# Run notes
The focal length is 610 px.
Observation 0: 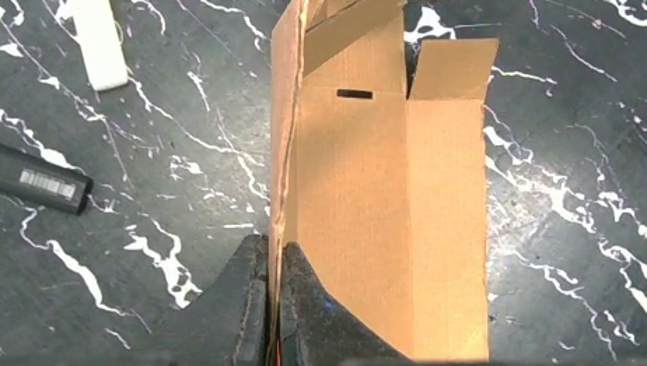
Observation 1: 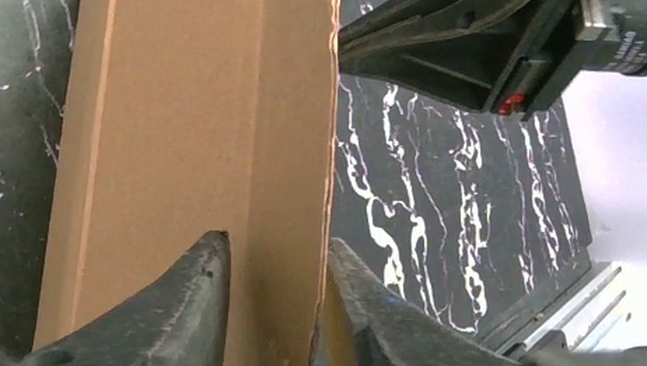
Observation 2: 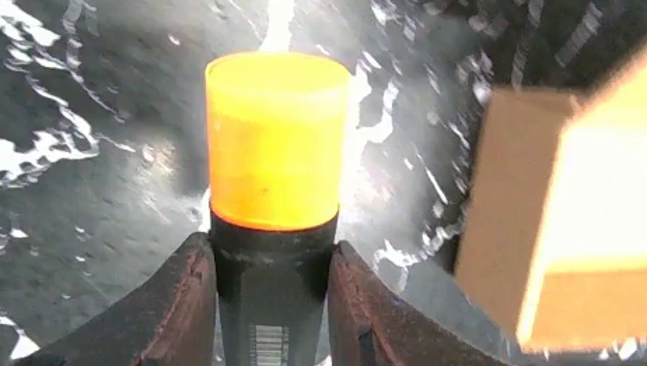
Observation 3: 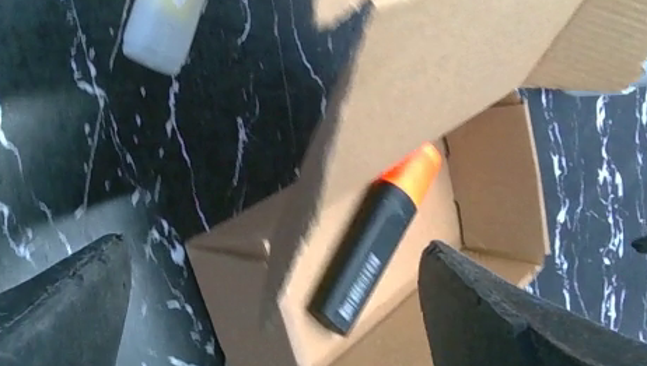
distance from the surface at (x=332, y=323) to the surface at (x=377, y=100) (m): 0.13
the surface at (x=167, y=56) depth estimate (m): 0.21
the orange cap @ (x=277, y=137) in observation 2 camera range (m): 0.11
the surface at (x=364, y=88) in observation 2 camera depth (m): 0.24
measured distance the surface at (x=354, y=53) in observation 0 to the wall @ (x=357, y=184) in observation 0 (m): 0.07
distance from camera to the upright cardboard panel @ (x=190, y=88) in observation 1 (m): 0.18
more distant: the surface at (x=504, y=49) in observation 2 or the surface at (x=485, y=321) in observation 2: surface at (x=485, y=321) in observation 2
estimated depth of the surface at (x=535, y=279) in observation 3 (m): 0.44
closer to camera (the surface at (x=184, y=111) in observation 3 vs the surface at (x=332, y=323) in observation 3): surface at (x=184, y=111) in observation 3
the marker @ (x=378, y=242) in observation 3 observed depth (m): 0.29
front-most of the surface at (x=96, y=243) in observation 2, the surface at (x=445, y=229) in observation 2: surface at (x=96, y=243) in observation 2
